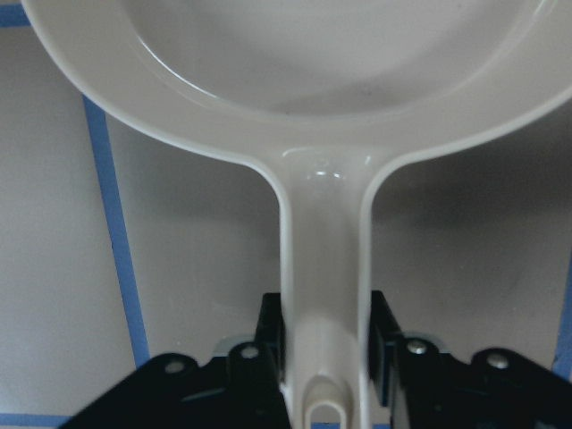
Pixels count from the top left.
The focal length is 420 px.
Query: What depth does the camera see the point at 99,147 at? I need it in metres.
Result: About 0.209 metres
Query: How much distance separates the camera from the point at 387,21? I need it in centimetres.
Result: About 17.9 centimetres
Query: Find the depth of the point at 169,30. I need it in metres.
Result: About 0.184 metres
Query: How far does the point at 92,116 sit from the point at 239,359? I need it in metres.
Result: About 0.156 metres
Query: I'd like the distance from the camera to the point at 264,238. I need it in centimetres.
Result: About 21.7 centimetres
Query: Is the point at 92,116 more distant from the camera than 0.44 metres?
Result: No
